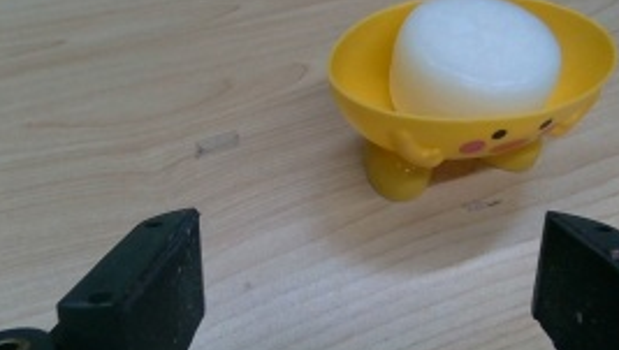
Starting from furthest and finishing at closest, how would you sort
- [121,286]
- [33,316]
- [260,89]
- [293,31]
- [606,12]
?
1. [606,12]
2. [293,31]
3. [260,89]
4. [33,316]
5. [121,286]

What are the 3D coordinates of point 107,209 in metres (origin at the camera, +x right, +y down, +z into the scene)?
(-0.085, 0.015, 0.213)

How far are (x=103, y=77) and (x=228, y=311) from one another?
146mm

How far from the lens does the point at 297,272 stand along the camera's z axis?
0.20 meters

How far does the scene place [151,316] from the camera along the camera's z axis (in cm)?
7.4

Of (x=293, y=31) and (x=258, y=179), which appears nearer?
(x=258, y=179)

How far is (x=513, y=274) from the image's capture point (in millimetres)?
205

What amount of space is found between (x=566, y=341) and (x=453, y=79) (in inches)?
4.74

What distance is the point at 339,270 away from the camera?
0.664 ft

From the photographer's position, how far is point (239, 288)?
194mm

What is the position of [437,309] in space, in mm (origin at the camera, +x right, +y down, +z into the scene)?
(50, 53, 194)

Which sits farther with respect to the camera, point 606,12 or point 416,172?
point 606,12

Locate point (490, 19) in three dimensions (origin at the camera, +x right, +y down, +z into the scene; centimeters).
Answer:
(7.2, -6.1, 20.2)

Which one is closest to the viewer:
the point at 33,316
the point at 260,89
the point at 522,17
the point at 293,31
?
the point at 33,316

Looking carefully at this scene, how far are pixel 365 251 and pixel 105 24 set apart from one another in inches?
7.78

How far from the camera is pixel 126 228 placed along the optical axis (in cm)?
20.8

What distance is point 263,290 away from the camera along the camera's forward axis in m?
0.20

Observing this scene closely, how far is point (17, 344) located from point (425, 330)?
153 mm

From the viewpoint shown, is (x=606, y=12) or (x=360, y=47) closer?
(x=360, y=47)

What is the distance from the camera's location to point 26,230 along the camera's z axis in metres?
0.20

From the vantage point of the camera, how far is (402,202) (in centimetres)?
22.5

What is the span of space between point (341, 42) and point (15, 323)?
162mm

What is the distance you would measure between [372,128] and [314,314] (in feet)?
0.24
